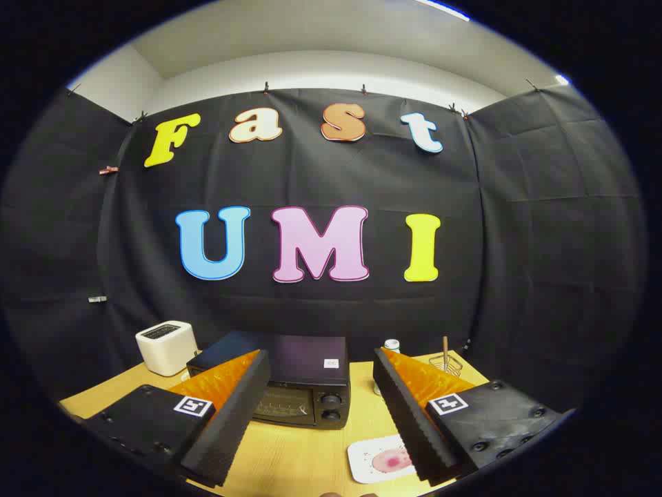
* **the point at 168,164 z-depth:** 781 millimetres
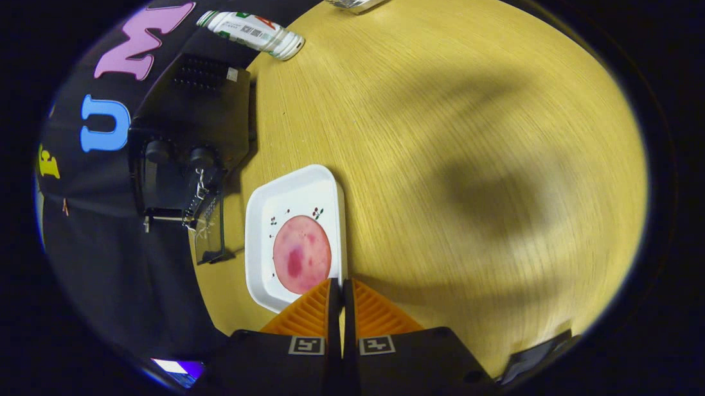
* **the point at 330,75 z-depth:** 210 millimetres
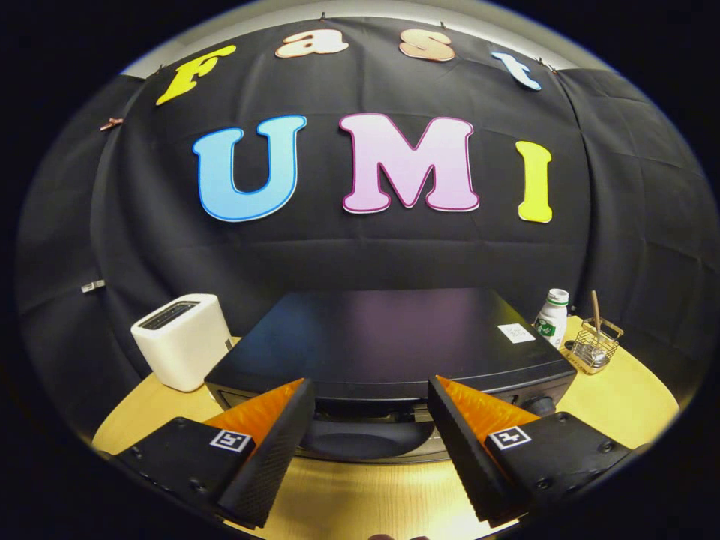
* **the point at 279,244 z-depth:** 593 millimetres
